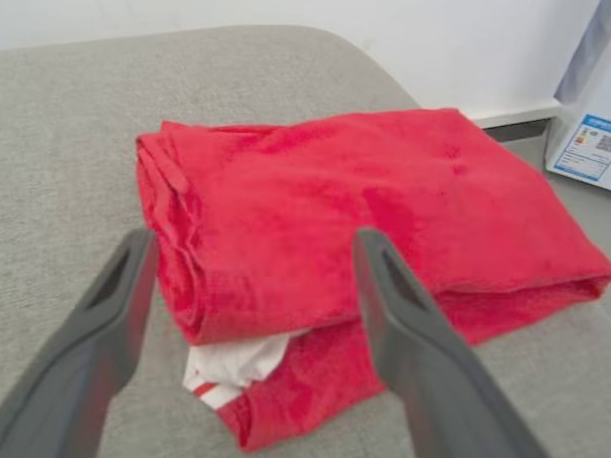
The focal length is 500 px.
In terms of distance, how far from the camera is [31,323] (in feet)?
0.643

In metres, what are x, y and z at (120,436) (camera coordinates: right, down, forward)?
(-0.068, 0.076, 0.176)

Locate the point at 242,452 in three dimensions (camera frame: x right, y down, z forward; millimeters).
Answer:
(-24, 82, 182)

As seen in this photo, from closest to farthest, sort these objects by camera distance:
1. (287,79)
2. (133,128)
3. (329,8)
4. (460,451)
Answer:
(460,451), (133,128), (287,79), (329,8)

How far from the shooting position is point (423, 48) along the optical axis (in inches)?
28.69

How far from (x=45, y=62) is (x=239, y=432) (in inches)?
12.74

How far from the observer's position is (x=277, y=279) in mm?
186

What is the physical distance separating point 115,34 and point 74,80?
0.834 feet

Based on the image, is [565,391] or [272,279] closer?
[272,279]

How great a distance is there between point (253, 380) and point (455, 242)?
0.108 m

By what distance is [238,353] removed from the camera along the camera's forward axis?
0.179 meters

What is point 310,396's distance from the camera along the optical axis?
0.616ft

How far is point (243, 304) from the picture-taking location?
0.170 meters

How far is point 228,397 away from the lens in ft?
0.616

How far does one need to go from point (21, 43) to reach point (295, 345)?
20.35 inches

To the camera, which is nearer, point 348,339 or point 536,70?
point 348,339

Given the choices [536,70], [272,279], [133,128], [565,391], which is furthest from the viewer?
[536,70]

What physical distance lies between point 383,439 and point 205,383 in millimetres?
72

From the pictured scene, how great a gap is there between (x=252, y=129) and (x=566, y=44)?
74.9 cm

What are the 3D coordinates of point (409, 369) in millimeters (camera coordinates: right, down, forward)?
(16, 23, 82)

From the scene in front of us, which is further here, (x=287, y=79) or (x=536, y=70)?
(x=536, y=70)

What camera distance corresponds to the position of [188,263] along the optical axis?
0.176 m

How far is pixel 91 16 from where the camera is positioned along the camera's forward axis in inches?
20.63
